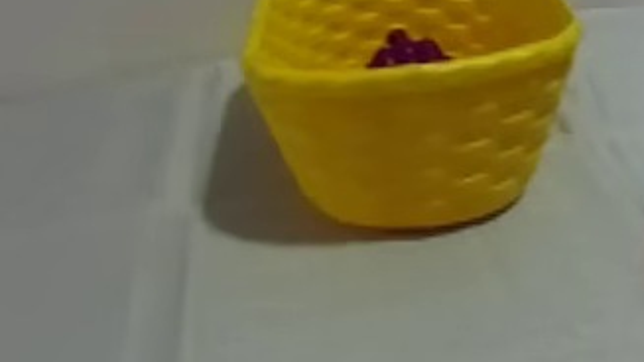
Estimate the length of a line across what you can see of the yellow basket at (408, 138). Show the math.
Actual size ≈ 16.9 cm
Edges: (249, 81), (562, 81)
Apparent size = 562 − 249 = 313 px
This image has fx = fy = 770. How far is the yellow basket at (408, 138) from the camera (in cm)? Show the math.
Depth = focal length × actual size / apparent size = 770 × 16.9 / 313 = 41.6 cm
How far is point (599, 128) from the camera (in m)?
0.52
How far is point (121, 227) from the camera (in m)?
0.49
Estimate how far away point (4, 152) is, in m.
0.59
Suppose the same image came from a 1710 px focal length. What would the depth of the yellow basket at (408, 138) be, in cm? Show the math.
Depth = focal length × actual size / apparent size = 1710 × 16.9 / 313 = 92.3 cm
